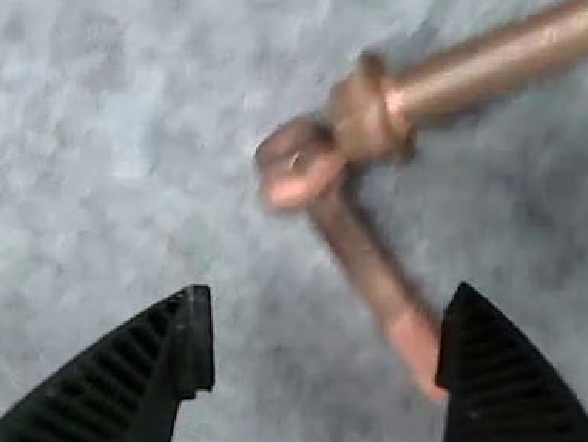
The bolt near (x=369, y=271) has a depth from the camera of 15.2 cm.
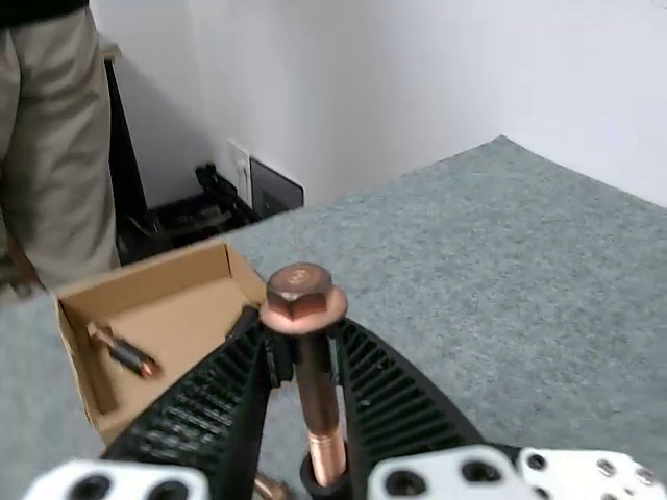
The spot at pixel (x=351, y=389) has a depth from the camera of 10.1 cm.
